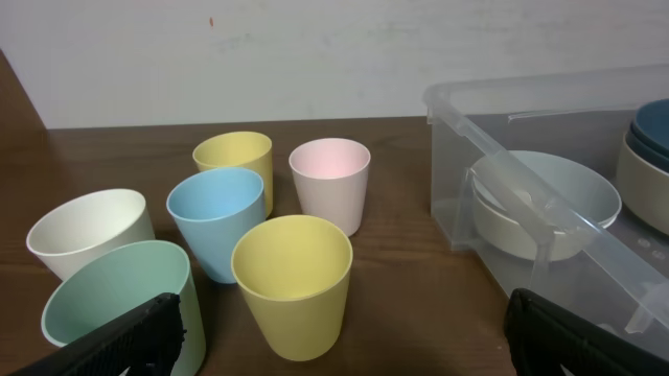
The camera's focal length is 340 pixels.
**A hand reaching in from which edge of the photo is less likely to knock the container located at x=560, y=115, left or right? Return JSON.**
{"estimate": "left"}

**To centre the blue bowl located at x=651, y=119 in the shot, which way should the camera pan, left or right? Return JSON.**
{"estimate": "right"}

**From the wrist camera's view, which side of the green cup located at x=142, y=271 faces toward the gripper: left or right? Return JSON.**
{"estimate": "right"}

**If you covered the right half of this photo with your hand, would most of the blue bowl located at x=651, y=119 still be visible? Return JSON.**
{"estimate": "no"}

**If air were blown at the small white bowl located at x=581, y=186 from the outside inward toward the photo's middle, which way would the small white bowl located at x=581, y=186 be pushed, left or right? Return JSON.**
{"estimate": "left"}

